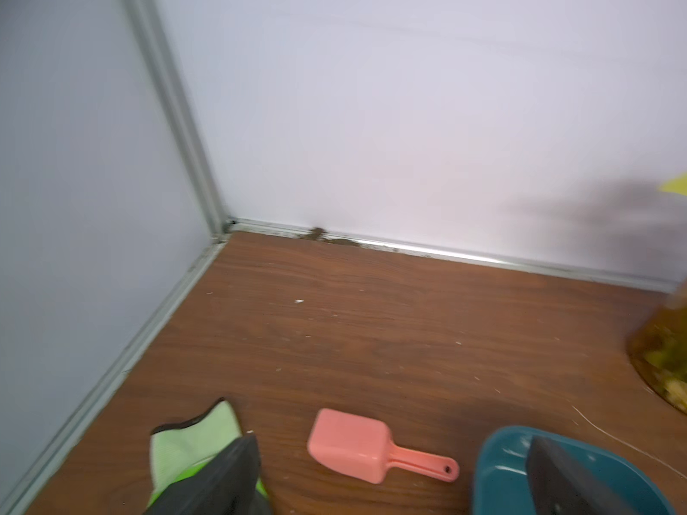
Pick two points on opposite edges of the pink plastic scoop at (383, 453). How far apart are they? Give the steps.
Real size ≈ 15.3 cm
Endpoints: (311, 431), (457, 477)
Apparent size = √((457 − 311)² + (477 − 431)²) = 153 px
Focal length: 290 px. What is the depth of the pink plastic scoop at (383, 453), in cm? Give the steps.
Depth = focal length × real size ÷ apparent size = 290 × 15.3 ÷ 153 = 29.0 cm
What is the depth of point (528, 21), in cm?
34.2
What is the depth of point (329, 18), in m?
0.361
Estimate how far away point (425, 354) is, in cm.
39.2
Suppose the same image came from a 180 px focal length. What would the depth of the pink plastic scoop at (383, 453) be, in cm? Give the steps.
Depth = focal length × real size ÷ apparent size = 180 × 15.3 ÷ 153 = 18.0 cm
